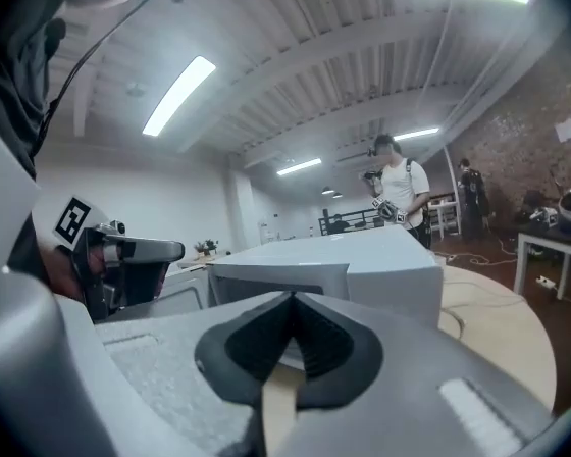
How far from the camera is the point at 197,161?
272.6 centimetres

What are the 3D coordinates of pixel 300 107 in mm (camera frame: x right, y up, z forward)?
(233, 2020, 2154)

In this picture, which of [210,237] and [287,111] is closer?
[287,111]

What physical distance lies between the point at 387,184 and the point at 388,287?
135.0 centimetres

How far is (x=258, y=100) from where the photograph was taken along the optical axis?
6.079 ft

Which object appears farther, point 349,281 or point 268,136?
point 268,136

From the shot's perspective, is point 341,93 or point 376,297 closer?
point 376,297

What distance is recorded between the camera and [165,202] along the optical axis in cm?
219.5

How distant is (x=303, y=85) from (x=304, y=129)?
101.3cm

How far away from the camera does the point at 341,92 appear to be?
1.830m

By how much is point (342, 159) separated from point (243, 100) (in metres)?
3.492

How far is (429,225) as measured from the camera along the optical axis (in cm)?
105.9

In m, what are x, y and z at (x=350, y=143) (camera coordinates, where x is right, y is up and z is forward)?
(1.807, 2.376, 3.753)

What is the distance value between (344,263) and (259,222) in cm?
405.7

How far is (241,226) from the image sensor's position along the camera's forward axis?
3.460m

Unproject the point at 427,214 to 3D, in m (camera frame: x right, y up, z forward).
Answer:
(1.235, 0.102, 1.044)

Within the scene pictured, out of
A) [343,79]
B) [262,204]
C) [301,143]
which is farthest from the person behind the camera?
[262,204]

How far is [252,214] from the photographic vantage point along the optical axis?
3.731m

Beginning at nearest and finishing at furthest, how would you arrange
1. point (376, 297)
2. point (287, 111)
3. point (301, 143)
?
1. point (376, 297)
2. point (287, 111)
3. point (301, 143)

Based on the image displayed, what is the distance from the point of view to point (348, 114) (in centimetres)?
222.9

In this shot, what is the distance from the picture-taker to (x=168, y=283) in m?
0.265

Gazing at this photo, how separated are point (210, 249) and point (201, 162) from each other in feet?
5.862

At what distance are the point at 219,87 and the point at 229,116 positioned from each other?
0.629 m
